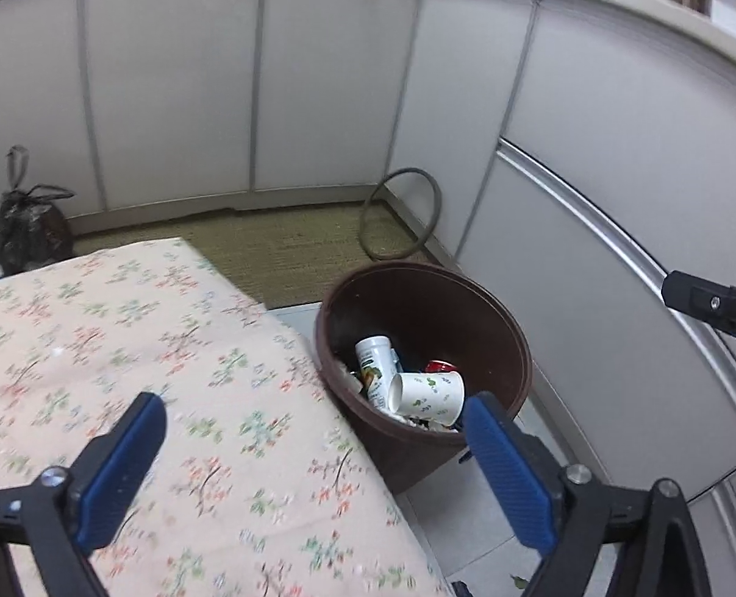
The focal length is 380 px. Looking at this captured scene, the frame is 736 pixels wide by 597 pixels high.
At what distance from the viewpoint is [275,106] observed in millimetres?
784

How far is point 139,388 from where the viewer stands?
297 millimetres

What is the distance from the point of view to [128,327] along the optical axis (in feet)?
1.12

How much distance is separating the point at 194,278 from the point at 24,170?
674 mm

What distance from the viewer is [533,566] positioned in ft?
1.61

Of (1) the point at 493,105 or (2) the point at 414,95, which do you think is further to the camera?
(2) the point at 414,95

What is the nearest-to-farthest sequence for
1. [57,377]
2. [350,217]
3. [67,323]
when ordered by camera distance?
[57,377] → [67,323] → [350,217]

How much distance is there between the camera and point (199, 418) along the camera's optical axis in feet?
0.97

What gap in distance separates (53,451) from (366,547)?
0.28 m

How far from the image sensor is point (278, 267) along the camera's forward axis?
867 millimetres

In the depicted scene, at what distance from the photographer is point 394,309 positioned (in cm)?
53.3

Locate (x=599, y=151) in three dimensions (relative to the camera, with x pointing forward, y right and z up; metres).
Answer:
(0.465, 0.363, 0.220)

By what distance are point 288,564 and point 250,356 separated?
20.5cm

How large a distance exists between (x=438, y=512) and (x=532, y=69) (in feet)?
2.54

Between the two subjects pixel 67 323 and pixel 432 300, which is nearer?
pixel 67 323

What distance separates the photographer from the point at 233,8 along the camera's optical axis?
1.874ft

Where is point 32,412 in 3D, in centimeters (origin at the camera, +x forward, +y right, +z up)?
(23.6, -31.2, -11.1)

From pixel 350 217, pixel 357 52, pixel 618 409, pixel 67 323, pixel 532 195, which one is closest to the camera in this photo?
pixel 67 323

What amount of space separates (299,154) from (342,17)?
1.235ft

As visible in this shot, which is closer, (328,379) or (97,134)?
(328,379)

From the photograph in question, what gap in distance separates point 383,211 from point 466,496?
0.82 meters

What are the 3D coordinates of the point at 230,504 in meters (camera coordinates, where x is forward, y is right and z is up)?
(0.251, -0.103, -0.165)

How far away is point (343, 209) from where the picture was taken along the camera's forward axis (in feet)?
3.57
